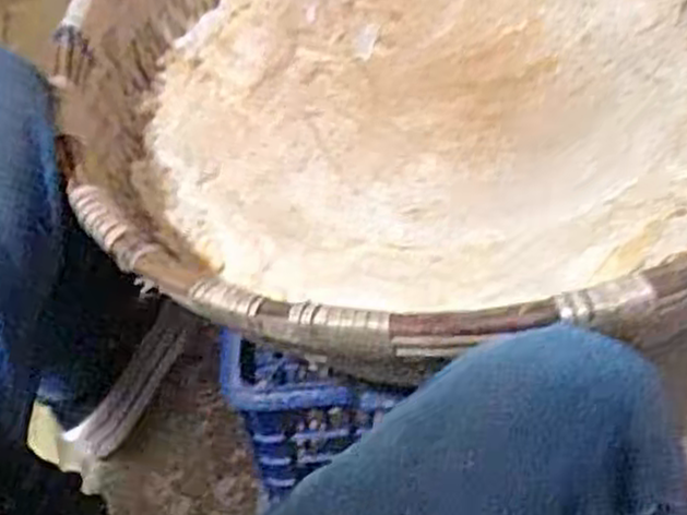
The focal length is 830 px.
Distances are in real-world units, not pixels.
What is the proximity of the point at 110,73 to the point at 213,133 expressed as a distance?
11.5 centimetres

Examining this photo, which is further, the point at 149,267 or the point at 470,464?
the point at 149,267

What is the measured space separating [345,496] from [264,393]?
0.32 m

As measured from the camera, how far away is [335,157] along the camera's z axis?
86.9 cm

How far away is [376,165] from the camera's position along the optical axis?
2.819 feet

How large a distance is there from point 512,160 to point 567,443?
49.1cm

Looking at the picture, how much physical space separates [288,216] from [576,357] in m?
0.45

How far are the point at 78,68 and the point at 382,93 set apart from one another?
314mm

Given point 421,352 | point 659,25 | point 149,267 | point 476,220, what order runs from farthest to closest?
point 659,25, point 476,220, point 149,267, point 421,352

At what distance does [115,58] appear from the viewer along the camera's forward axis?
2.878 feet

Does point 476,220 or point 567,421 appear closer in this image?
point 567,421

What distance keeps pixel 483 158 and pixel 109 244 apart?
0.40 m

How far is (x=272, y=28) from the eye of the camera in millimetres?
991

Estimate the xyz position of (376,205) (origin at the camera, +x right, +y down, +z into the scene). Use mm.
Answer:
(33, -49, 821)

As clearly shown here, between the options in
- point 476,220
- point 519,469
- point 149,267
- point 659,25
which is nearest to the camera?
point 519,469

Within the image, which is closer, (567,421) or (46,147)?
(567,421)

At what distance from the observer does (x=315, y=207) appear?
2.723ft

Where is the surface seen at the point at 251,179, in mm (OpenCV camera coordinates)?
(-92, -77, 861)

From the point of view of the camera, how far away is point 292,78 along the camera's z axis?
3.144 feet

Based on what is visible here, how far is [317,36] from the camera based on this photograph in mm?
987

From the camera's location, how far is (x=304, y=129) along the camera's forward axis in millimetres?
903

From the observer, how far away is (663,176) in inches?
30.38

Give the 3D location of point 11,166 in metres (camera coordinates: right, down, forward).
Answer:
(-0.278, -0.074, 0.721)
